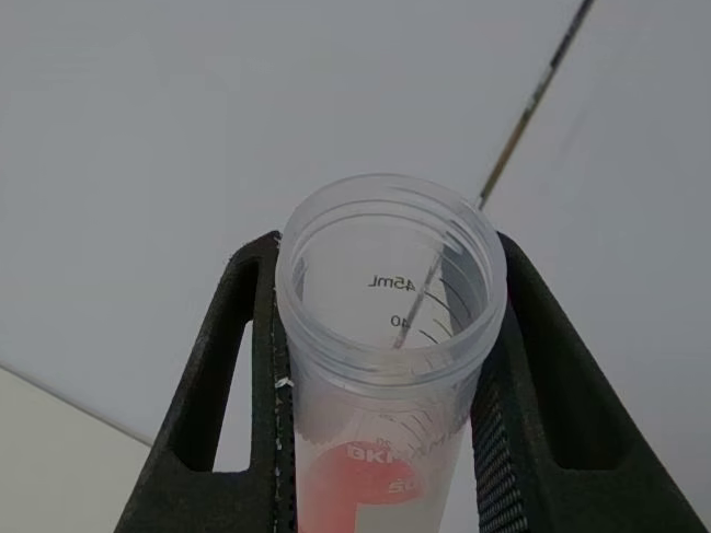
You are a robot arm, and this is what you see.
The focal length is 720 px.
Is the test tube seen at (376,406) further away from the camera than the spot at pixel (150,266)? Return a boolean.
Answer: false
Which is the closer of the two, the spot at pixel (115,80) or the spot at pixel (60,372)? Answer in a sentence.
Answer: The spot at pixel (115,80) sits closer.
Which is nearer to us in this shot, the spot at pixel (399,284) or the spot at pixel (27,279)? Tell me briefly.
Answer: The spot at pixel (399,284).
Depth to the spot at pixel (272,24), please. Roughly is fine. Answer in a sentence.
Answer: It's roughly 30 centimetres from the lens.
